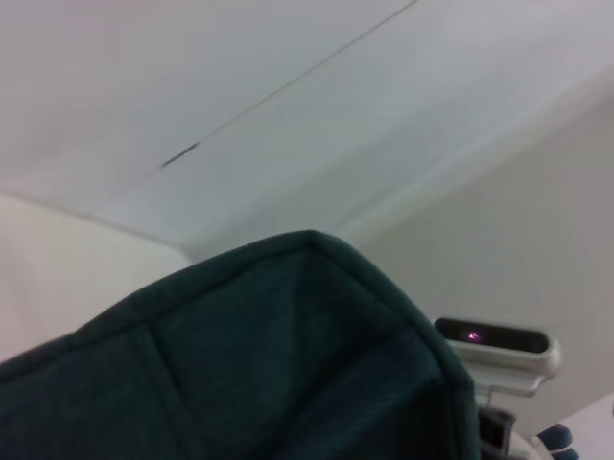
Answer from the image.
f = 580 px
depth from camera for the surface at column 441, row 161
Roughly is fine. Don't use digits.
Answer: one hundred sixteen centimetres
I need the actual distance from the surface at column 592, row 69 to the surface at column 554, row 88, not the on-screen one. Roughly is fine. Don't use digits.
Answer: nine centimetres
So how far away from us is the surface at column 592, row 69 in this picture? Roughly is fine. Don't use digits.
Answer: one hundred eleven centimetres
how much further is the surface at column 457, row 277 than the surface at column 93, row 29 from the cam
Roughly is fine. Don't use digits.
Answer: one hundred nine centimetres
What's the depth to the surface at column 554, row 88? Roughly is fine. Don't use digits.
Answer: one hundred nine centimetres
Compute the depth of the surface at column 461, row 260 in camera coordinates. Roughly is fine. Don't use digits.
Answer: one hundred forty-seven centimetres
what depth is the surface at column 412, row 20 at
Roughly is fine. Don't use digits.
Answer: fifty-eight centimetres
Estimate, in the real 3D scene, the distance from the surface at column 93, row 29 to the surface at column 457, row 277. Roughly is fine. Don't use digits.
Answer: one hundred twenty-four centimetres
